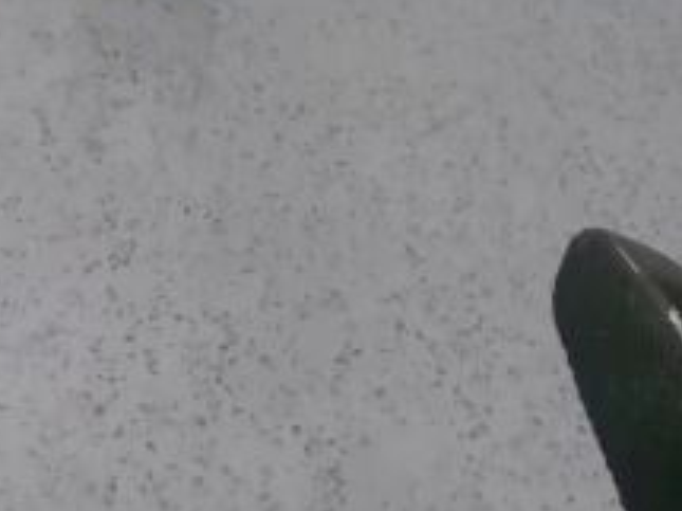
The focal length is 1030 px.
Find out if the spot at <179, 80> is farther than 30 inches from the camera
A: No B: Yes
A
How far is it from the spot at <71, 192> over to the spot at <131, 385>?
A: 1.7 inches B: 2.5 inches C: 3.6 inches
C
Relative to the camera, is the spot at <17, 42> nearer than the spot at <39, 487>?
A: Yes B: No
B
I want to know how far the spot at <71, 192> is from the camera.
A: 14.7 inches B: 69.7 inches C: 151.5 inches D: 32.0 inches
A
